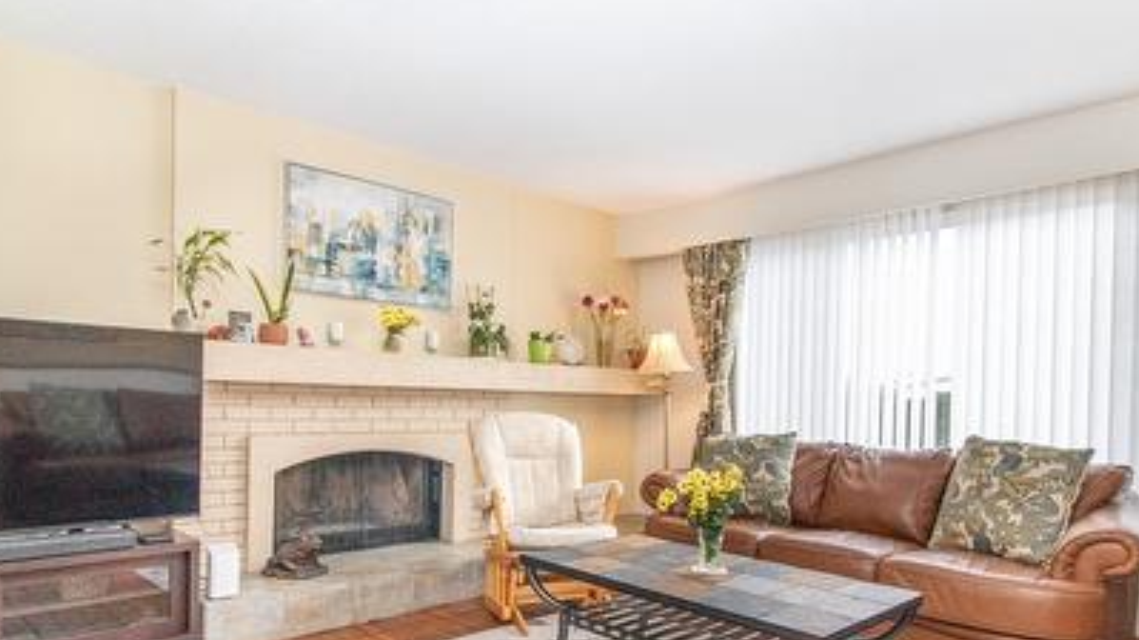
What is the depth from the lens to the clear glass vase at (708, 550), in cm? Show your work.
Edges: (710, 520), (709, 574)
Real size across the view ≈ 19.9 cm
Size in the image = √((710 - 709)² + (574 - 520)²) = 54 px
Focal length ≈ 720 px
Distance = focal length · real size / size in the image = 720 · 19.9 / 54 = 265.3 cm
